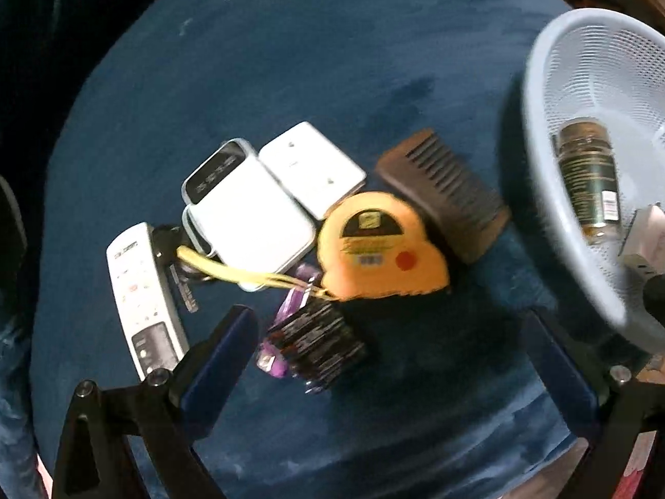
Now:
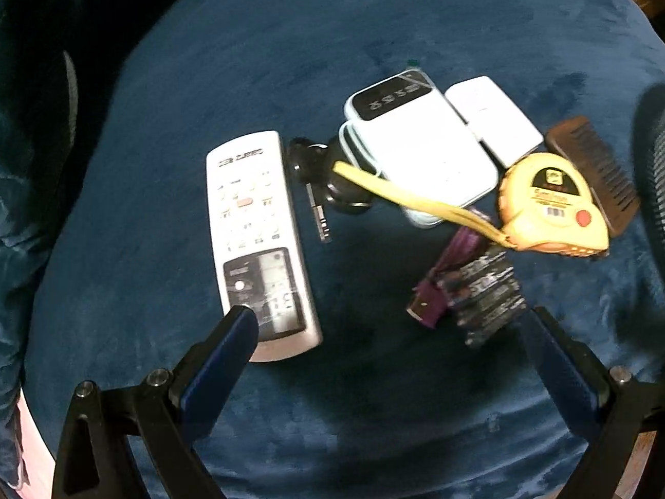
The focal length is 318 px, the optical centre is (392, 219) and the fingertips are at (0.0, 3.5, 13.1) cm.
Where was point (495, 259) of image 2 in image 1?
[319, 314]
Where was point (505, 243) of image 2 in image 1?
[326, 297]
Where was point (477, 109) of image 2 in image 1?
[288, 164]
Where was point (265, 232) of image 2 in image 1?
[149, 311]
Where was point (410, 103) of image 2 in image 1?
[228, 177]
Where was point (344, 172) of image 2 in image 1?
[184, 256]
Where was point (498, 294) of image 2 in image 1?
[328, 345]
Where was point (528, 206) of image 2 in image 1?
[338, 260]
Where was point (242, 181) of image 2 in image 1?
[129, 270]
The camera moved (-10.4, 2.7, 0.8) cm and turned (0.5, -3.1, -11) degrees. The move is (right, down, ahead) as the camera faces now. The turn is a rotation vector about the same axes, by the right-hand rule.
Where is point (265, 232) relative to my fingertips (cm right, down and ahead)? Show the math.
Same point in image 1: (149, 311)
Lens distortion: too large to triangulate
Depth by eye ≈ 17.5 cm
Right of the camera ≈ -7.4 cm
Down from the camera ≈ 0.8 cm
From the fingertips = (right, down, depth) - fingertips = (-7.4, 0.8, 17.5) - (0.0, 3.5, 13.1) = (-7.4, -2.7, 4.4) cm
Would the fingertips close on that exact spot? no
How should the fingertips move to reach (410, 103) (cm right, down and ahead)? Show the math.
Same point in image 1: (228, 177)
Lens distortion: too large to triangulate
Depth by eye ≈ 19.1 cm
Right of the camera ≈ 1.2 cm
Down from the camera ≈ -7.3 cm
From the fingertips = (right, down, depth) - fingertips = (1.2, -7.3, 19.1) - (0.0, 3.5, 13.1) = (1.2, -10.8, 6.0) cm
Would the fingertips close on that exact spot? no
